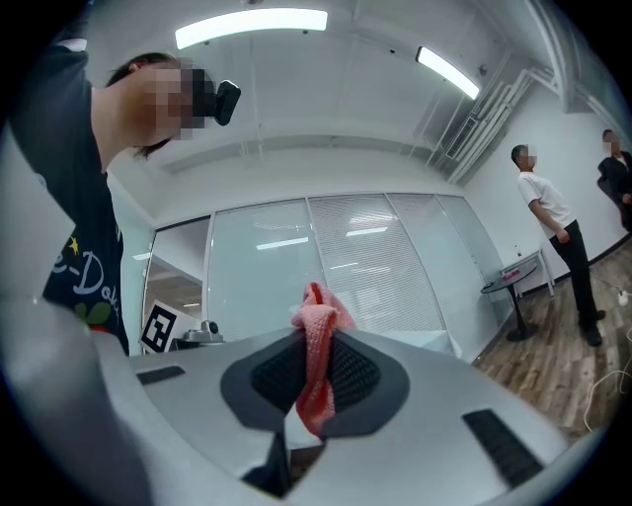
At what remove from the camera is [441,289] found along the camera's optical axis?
1.387 m

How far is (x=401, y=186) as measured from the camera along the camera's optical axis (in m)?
2.070

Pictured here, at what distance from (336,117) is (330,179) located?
41.20 inches

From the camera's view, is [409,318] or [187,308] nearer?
[409,318]

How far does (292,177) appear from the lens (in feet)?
6.199

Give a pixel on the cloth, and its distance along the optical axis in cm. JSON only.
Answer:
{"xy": [317, 355], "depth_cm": 8.3}

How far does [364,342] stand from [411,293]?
1.613 metres

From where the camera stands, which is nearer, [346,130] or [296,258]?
[296,258]

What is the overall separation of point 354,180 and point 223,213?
5.841 ft

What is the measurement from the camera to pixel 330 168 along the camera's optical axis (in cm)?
206.1

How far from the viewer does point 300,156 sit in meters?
2.149

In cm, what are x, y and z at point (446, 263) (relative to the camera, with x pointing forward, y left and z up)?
(155.2, -164.4, -13.7)

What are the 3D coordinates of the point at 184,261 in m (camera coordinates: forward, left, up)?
(2.142, 2.415, -0.158)

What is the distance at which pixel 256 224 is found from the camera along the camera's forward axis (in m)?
1.519

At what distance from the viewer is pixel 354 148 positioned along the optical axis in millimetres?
2439

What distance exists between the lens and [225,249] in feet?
4.435

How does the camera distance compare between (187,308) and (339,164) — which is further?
(187,308)

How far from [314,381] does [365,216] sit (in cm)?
181.9
